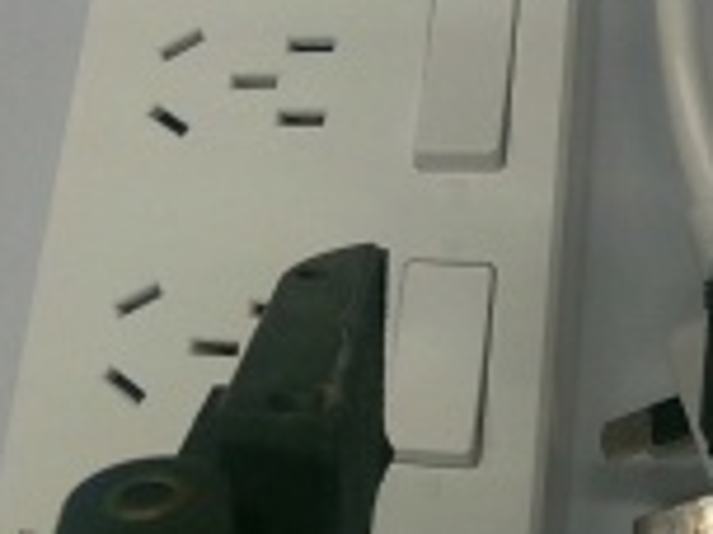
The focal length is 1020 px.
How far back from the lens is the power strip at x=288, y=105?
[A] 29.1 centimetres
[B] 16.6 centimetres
[B] 16.6 centimetres
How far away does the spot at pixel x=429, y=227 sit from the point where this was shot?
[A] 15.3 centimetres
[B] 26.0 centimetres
[A] 15.3 centimetres
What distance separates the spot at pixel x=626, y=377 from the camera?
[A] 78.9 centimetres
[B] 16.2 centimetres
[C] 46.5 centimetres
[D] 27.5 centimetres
[B] 16.2 centimetres
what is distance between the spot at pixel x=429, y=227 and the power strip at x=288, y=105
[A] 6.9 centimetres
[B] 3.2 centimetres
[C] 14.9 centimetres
[B] 3.2 centimetres
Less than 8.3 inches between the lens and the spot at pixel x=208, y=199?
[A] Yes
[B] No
[A] Yes
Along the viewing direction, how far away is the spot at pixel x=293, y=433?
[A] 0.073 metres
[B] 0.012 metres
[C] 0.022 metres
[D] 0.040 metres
[A] 0.073 metres
